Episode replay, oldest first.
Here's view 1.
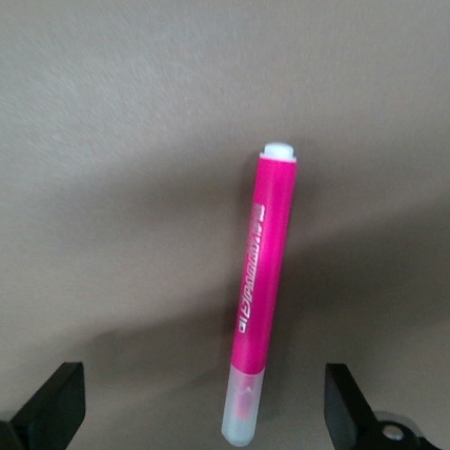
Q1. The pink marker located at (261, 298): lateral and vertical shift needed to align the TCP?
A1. Just 2 centimetres right and 3 centimetres up.

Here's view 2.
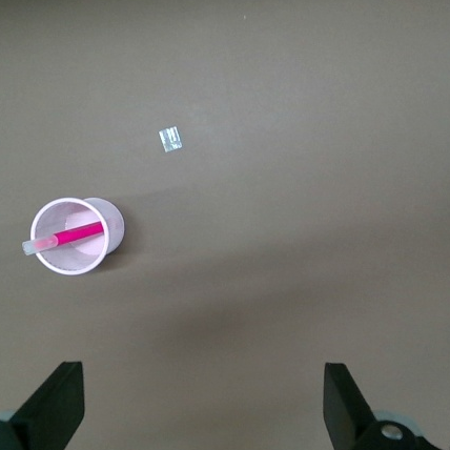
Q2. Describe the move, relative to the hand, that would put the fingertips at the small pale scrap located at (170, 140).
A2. Roughly 7 centimetres left, 13 centimetres up and 40 centimetres forward.

